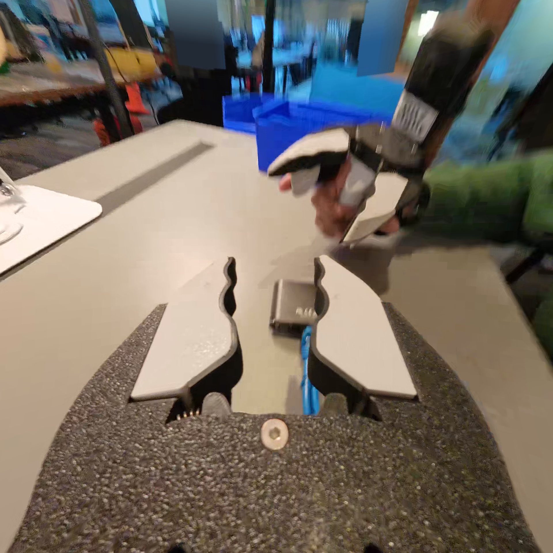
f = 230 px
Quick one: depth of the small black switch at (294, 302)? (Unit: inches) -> 9.2 inches
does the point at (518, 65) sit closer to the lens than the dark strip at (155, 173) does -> no
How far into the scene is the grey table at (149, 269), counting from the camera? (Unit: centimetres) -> 27.5 centimetres
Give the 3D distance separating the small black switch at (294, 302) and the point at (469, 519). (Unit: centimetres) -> 19.7 centimetres
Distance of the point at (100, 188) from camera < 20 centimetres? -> no
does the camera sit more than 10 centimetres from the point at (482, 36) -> yes
